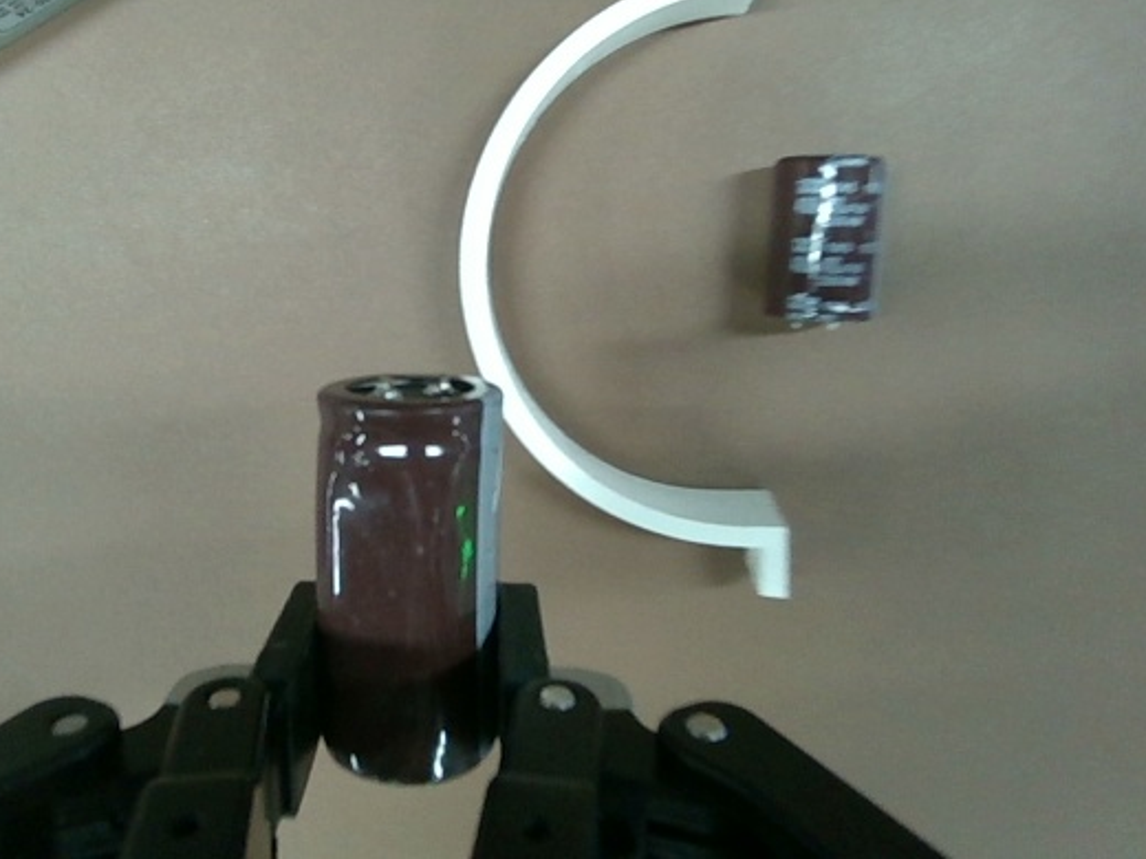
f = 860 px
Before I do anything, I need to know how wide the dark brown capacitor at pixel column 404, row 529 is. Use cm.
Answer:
2.9 cm
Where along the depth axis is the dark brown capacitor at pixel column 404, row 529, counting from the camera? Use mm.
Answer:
129 mm
